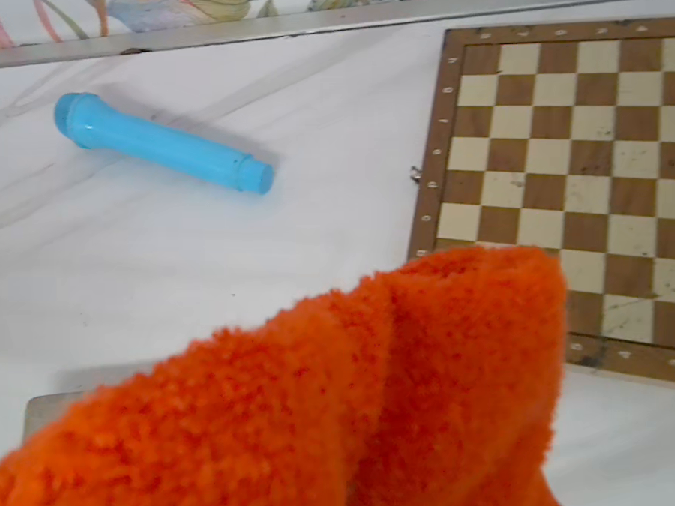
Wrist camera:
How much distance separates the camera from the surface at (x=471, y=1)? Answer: Around 48.4 centimetres
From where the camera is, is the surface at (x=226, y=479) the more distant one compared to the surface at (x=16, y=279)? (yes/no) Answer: No
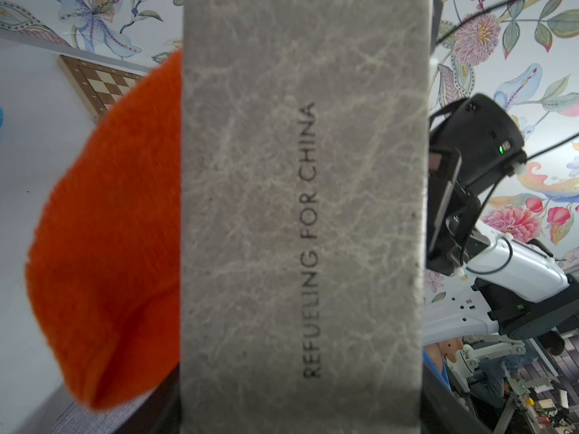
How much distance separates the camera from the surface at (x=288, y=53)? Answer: Around 6.2 centimetres
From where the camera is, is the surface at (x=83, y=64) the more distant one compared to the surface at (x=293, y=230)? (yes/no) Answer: Yes
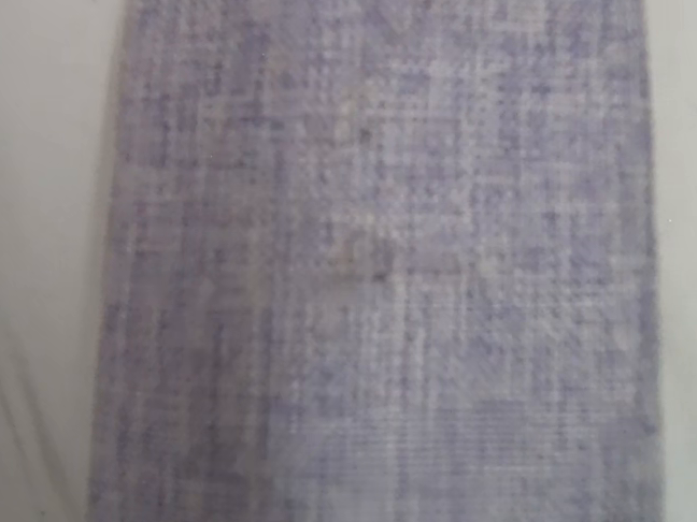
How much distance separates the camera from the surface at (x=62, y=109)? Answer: Around 11.6 centimetres
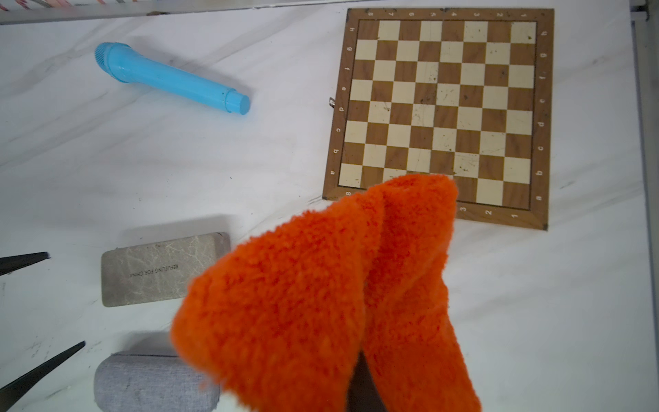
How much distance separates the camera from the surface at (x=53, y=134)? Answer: Around 37.1 centimetres
